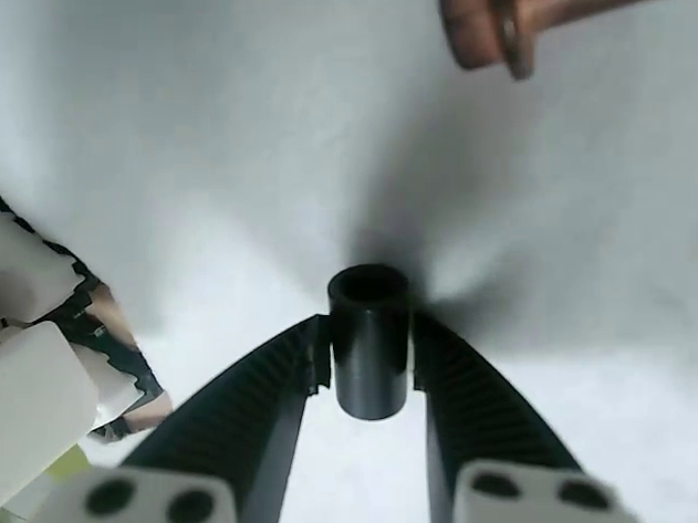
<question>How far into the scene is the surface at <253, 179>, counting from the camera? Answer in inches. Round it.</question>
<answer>Estimated at 5 inches.</answer>
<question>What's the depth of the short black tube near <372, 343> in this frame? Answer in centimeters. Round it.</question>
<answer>12 centimeters, roughly.</answer>
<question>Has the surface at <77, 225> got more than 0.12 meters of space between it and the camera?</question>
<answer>Yes.</answer>
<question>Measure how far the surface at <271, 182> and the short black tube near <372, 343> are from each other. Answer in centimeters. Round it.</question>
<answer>About 5 centimeters, straight-line.</answer>
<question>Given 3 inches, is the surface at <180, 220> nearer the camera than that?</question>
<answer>No.</answer>
